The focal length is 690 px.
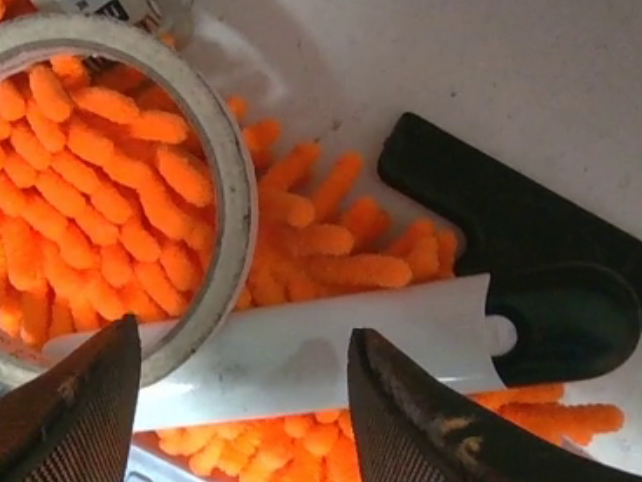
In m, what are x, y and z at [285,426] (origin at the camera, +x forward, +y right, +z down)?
(0.177, -0.009, 0.048)

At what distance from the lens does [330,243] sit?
0.547 ft

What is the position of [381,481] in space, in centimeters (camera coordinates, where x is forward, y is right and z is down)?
(11.0, 0.9, 3.8)

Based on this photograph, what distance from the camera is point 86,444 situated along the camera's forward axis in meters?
0.10

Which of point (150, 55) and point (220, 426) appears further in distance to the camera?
point (220, 426)

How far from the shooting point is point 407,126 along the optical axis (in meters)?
0.20

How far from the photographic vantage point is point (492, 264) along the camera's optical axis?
0.19 metres

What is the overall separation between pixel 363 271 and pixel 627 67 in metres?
0.10

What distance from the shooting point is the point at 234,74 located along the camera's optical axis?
0.660ft

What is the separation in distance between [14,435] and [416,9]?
15.9 centimetres

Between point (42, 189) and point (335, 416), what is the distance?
3.72 inches

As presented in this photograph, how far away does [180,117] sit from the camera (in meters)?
0.17

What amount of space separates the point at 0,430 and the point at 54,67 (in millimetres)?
110

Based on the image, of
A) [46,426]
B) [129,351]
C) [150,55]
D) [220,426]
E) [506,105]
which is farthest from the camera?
[506,105]

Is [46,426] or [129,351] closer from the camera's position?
[46,426]

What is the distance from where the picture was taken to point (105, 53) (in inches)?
6.26

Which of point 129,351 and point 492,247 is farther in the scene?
point 492,247

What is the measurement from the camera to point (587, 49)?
198 mm

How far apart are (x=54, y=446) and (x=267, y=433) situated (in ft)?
0.33

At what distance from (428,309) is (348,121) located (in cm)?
6.5

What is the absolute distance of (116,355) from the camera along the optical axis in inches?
4.87

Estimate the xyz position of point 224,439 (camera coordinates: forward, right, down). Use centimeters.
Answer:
(18.4, -2.6, 5.4)

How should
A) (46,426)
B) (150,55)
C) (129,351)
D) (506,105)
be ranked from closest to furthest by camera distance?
1. (46,426)
2. (129,351)
3. (150,55)
4. (506,105)
